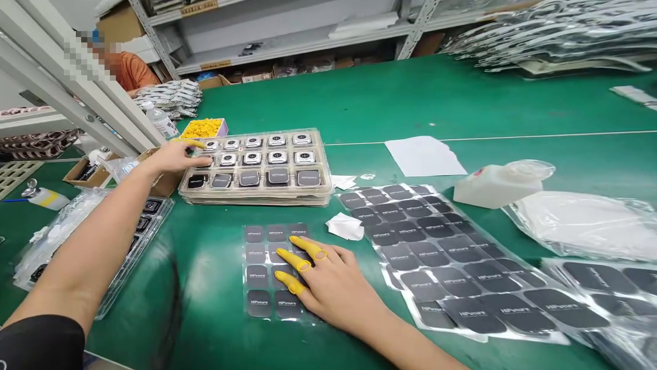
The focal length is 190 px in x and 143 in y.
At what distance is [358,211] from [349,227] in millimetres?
54

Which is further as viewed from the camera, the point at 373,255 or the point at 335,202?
the point at 335,202

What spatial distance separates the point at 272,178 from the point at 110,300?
16.22 inches

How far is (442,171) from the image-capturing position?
0.531 m

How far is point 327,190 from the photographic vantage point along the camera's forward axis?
0.372 metres

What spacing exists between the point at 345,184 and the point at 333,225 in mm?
130

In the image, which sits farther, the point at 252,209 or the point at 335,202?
the point at 335,202

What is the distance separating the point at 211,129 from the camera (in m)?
0.467

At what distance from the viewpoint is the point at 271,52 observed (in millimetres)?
1419

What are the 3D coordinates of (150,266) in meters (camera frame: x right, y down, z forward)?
(-0.327, 0.223, 0.274)

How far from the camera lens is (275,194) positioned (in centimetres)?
36.0

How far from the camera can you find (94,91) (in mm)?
232

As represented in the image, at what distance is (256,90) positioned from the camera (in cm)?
88.7

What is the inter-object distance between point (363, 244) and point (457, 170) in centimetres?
28.3

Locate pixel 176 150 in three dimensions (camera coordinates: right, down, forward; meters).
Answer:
(-0.264, -0.087, 0.278)

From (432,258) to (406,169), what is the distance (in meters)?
0.227

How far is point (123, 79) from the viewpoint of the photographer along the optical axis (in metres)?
0.641

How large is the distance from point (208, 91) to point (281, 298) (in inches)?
53.86

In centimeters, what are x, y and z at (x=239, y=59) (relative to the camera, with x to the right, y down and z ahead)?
(-64.3, -135.7, 139.1)

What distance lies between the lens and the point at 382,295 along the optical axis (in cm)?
34.5
